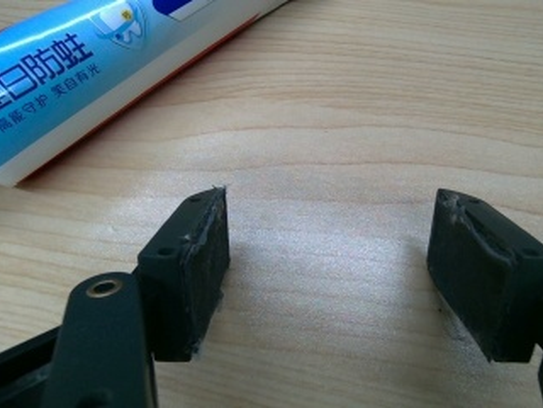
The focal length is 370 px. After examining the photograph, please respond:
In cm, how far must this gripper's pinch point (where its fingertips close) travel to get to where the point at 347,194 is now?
1.3

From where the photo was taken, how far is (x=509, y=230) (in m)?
0.07

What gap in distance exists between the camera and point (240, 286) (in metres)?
0.10

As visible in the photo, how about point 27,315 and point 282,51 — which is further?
point 282,51

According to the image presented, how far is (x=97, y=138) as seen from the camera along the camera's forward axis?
0.438ft

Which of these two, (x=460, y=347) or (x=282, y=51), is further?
(x=282, y=51)

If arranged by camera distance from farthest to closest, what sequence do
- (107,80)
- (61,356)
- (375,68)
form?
(375,68)
(107,80)
(61,356)

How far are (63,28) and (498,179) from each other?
14.1 centimetres

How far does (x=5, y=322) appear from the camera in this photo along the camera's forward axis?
0.10 m

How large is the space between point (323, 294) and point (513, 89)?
11.0 cm

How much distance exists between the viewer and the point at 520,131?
125mm

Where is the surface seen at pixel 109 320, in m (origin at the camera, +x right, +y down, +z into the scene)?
(-0.025, 0.018, 0.058)

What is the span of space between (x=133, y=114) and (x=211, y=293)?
0.09 m

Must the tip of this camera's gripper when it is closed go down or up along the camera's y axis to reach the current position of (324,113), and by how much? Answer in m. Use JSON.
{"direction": "up", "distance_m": 0.040}

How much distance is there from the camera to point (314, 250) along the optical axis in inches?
4.28

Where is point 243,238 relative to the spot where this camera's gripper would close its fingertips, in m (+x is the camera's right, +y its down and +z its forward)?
(-0.026, 0.004, 0.000)

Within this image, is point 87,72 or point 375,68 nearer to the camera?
point 87,72

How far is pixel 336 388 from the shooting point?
9.1 cm

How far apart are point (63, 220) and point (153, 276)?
6.8 centimetres

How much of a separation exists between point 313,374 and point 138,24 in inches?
4.52

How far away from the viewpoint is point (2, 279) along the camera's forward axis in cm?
11.0

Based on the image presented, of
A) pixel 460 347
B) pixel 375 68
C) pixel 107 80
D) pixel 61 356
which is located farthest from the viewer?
pixel 375 68

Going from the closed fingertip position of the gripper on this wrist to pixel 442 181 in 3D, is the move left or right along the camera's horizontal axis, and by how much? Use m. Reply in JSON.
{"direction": "right", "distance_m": 0.039}

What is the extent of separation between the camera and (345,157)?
0.12 meters

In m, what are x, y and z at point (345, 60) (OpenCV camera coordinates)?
(0.030, -0.058, 0.146)

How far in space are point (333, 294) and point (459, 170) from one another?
0.198 feet

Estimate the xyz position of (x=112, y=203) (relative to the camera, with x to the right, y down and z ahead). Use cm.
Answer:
(-5.0, 0.0, 12.0)
